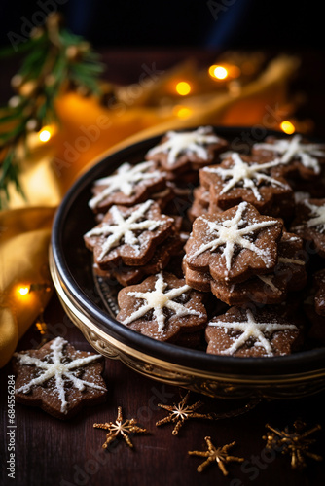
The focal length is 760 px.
Ignore everything else; how wide is the chocolate star cookie at (58,378), in centimetres?
Answer: 5.9 centimeters
What would a ruler say the small star ornament at (182,413) is, lengthwise, in centimetres?
Answer: 3.5 centimeters
